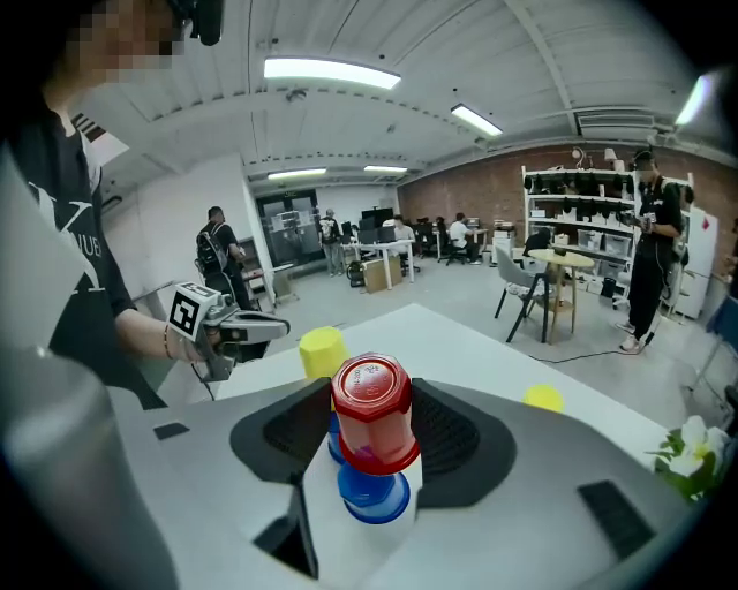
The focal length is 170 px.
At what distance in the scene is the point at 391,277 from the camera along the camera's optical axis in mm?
2949

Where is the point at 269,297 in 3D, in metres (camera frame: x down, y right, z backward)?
(0.056, -1.595, -2.567)

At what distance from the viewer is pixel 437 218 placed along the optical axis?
12.746 ft

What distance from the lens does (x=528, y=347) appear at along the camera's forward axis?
1142 mm

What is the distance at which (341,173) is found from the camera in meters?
4.164

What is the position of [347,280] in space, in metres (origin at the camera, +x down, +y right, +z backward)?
(-0.304, -0.477, -3.824)

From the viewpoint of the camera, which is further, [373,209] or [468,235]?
[373,209]

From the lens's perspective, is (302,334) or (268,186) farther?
(268,186)

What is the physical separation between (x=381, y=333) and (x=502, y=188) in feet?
15.276

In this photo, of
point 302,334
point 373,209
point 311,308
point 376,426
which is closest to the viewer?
point 376,426

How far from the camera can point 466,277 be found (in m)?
2.956

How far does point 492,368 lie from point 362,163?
482.6cm

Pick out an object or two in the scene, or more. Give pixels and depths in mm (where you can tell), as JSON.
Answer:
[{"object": "blue cup", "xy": [371, 494]}, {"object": "red cup", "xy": [371, 413], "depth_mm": 69}]

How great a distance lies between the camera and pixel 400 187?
18.903 ft

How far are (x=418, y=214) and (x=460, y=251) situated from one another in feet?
7.785

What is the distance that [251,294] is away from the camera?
2485 millimetres

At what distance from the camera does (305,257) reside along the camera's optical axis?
544.9 centimetres

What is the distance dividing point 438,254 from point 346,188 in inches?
140.67
